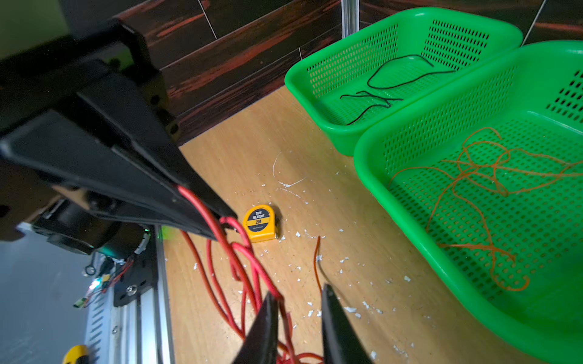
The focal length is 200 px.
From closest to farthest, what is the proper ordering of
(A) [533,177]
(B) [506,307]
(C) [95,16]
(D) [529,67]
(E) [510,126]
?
(B) [506,307], (A) [533,177], (D) [529,67], (E) [510,126], (C) [95,16]

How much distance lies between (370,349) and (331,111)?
42.0 centimetres

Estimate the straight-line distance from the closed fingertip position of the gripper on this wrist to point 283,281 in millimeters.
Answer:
226

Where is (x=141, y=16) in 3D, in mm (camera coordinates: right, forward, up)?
(-346, 449, 337)

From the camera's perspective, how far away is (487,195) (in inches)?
11.43

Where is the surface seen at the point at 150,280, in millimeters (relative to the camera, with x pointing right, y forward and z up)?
(-248, 341, -159)

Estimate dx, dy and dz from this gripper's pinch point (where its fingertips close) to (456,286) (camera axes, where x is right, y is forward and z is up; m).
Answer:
(0.132, 0.074, -0.033)

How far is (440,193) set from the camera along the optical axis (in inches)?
12.10

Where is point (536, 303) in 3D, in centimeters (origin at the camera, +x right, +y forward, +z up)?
(25.3, 21.5, -12.3)

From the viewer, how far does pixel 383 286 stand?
265mm

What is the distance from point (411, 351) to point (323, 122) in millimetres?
295

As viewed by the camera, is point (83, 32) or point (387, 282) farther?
point (387, 282)

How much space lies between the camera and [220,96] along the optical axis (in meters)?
0.628

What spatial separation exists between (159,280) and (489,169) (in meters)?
0.560

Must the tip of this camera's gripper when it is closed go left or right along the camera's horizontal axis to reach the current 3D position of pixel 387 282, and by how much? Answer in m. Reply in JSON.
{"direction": "right", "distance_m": 0.119}

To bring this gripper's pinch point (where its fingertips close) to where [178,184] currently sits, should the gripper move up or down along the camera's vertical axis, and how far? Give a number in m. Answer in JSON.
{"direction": "up", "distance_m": 0.048}

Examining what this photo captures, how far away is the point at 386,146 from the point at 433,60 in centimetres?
33.4

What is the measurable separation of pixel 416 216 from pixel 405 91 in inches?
11.67

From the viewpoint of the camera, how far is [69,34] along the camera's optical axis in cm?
8.6

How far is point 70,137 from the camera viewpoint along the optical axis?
0.074 meters

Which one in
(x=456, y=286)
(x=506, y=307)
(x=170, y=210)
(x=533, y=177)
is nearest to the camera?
(x=170, y=210)

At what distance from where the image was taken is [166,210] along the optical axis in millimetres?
91

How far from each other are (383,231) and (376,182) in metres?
0.100

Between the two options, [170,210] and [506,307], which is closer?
[170,210]

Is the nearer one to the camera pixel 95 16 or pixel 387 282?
pixel 387 282

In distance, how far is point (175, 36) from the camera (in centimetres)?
49.8

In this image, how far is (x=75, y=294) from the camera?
36.8 cm
